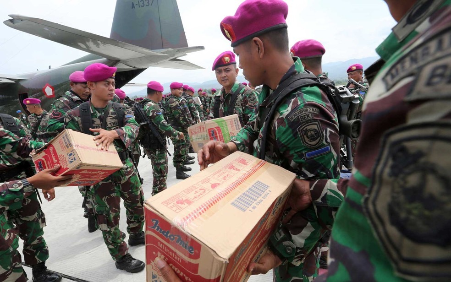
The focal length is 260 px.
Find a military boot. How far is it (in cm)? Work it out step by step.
Position in the image: (130, 264)
Edges: (116, 261), (145, 267)
Size in the image = √((145 − 116)² + (267 − 261)²) = 30 px
True size ≈ 20.8 cm
Distance from the camera = focal length × true size ÷ size in the image = 260 × 20.8 ÷ 30 = 180.3 cm
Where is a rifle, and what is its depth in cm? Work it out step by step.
Position in the image: (145, 122)
Edges: (127, 96), (169, 155)
Size in the image = √((169 − 127)² + (155 − 96)²) = 72 px
True size ≈ 80.7 cm
Distance from the camera = focal length × true size ÷ size in the image = 260 × 80.7 ÷ 72 = 291.4 cm
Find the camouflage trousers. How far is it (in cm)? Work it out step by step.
Position in the image: (112, 207)
Edges: (115, 260), (128, 158)
Size in the image = √((128 − 115)² + (260 − 158)²) = 103 px
True size ≈ 72.1 cm
Distance from the camera = focal length × true size ÷ size in the image = 260 × 72.1 ÷ 103 = 182.0 cm
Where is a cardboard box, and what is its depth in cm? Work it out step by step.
Position in the image: (78, 158)
Edges: (33, 154), (121, 166)
Size in the image = √((121 − 33)² + (166 − 154)²) = 89 px
True size ≈ 49.9 cm
Distance from the camera = focal length × true size ÷ size in the image = 260 × 49.9 ÷ 89 = 145.8 cm
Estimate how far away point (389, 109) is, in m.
0.521
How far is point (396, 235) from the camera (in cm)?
51.4
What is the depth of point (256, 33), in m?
1.085
